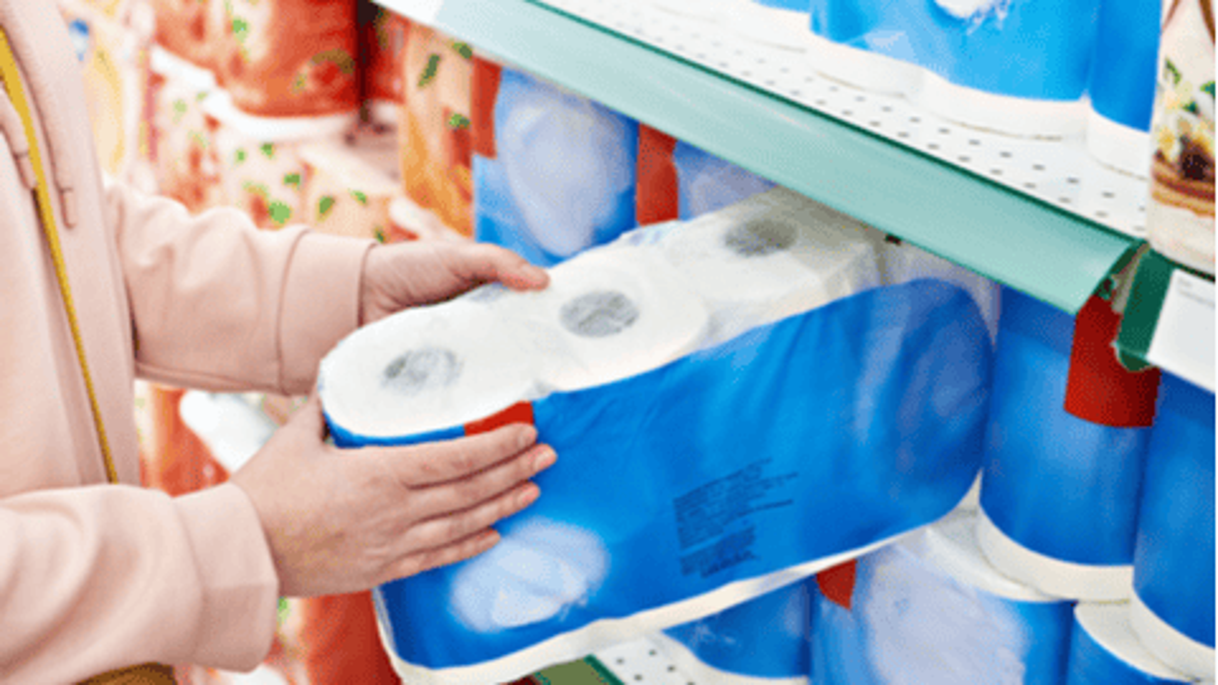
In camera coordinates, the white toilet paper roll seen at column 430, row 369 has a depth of 94.7 centimetres.
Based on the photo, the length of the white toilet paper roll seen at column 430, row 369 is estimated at 11.0 centimetres.
